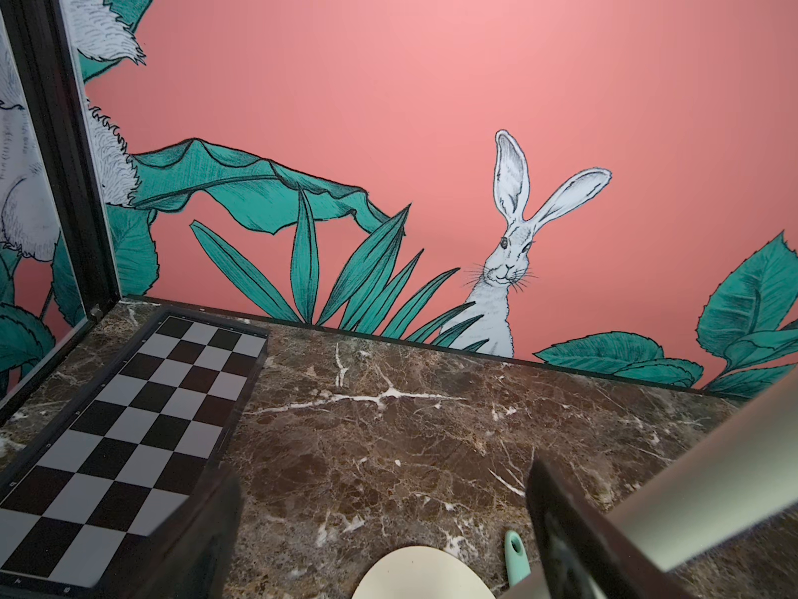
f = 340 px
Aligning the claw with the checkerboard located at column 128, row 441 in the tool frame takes 0.200 metres to the left and 0.131 metres down.
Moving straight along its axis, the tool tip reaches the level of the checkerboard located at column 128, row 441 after 0.125 metres.
